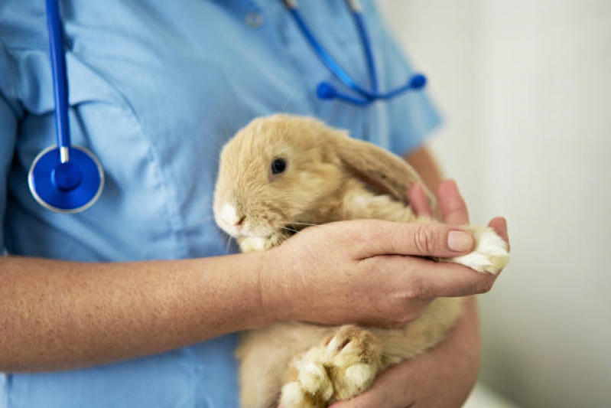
**Question:** The stethoscope chest piece width? Round it.
**Answer:** 2 inches

**Question:** distance from camera to the stethoscope chest piece? Round it.
**Answer:** 13 inches

